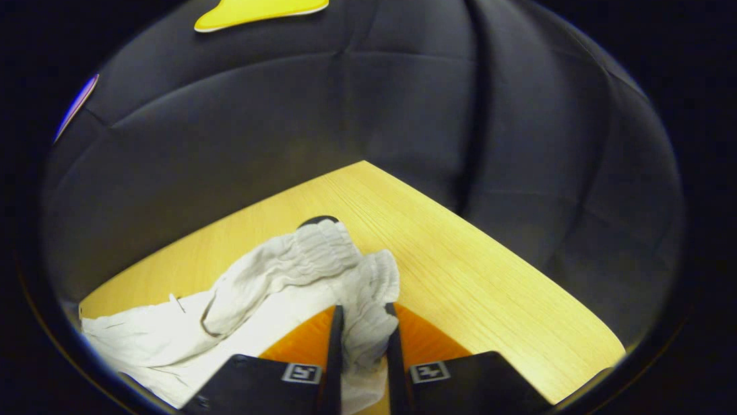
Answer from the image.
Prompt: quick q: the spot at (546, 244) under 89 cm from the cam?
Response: yep

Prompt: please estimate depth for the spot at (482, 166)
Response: 44.2 cm

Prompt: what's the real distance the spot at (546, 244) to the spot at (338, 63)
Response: 62.0 cm

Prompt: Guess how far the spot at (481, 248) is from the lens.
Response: 21.4 cm

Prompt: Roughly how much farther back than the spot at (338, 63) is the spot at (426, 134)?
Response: 15.8 cm

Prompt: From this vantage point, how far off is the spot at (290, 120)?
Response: 24.6 cm

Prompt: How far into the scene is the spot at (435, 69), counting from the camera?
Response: 27.6 cm

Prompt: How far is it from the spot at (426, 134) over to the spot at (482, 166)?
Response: 17.4 cm

